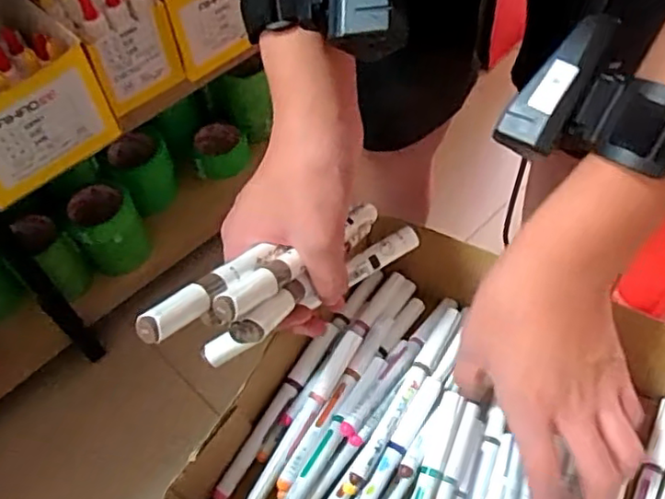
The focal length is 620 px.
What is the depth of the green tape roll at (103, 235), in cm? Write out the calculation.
Edge pixels: (85, 187), (132, 271)
Real size ≈ 14.4 cm
Size in pixels = √((132 − 85)² + (271 − 187)²) = 96 px
Distance from the camera = focal length × real size ÷ size in pixels = 620 × 14.4 ÷ 96 = 93.0 cm
